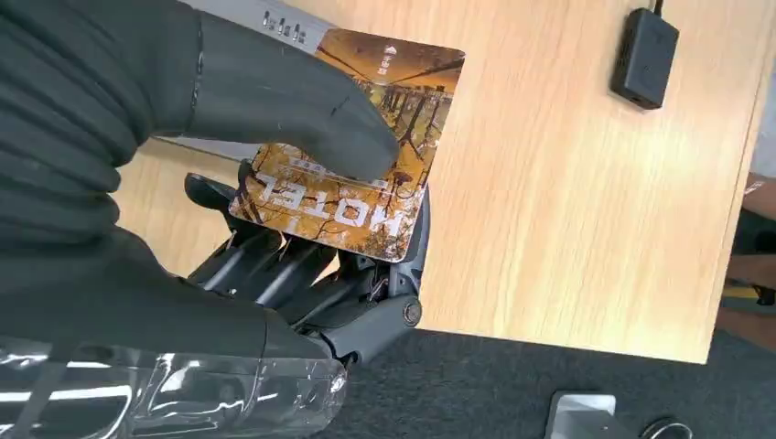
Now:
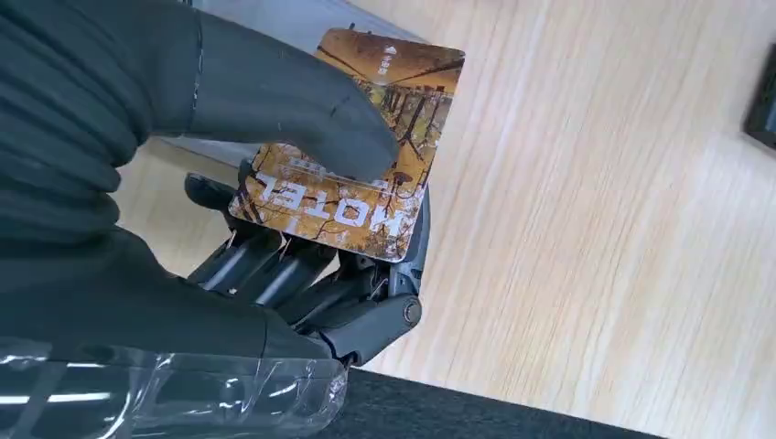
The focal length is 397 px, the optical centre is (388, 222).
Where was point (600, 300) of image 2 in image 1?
[508, 238]
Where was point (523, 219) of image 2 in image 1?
[436, 176]
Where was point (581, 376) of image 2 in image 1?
[498, 302]
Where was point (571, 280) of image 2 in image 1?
[482, 223]
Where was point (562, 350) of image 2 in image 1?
[480, 282]
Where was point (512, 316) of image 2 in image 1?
[436, 258]
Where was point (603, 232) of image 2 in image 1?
[504, 181]
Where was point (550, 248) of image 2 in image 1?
[461, 198]
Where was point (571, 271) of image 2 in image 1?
[481, 215]
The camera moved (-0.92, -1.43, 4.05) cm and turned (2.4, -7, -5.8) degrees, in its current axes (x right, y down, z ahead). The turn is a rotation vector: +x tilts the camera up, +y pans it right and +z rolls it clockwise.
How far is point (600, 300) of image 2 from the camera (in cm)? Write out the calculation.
In image 1: (508, 238)
Lens distortion: small
Corrected for the turn = (508, 238) rotated by (-2.4, 7, 5.8) degrees = (560, 271)
Parallax in x = 560 - 600 = -40 px
Pixels from centre = 560 - 388 = 172 px
Depth = (focal length * move right - pixels from centre * move ahead) / parallax = (397 * (-0.92) - 172 * 4.05) / (-40) = (-365.24 - 696.6) / (-40) = -1061.84 / (-40) = 26.5 cm
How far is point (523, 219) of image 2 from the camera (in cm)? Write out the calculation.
In image 1: (436, 176)
Lens distortion: small
Corrected for the turn = (436, 176) rotated by (-2.4, 7, 5.8) degrees = (490, 200)
Parallax in x = 490 - 523 = -33 px
Pixels from centre = 490 - 388 = 102 px
Depth = (focal length * move right - pixels from centre * move ahead) / parallax = (397 * (-0.92) - 102 * 4.05) / (-33) = (-365.24 - 413.1) / (-33) = -778.34 / (-33) = 23.6 cm
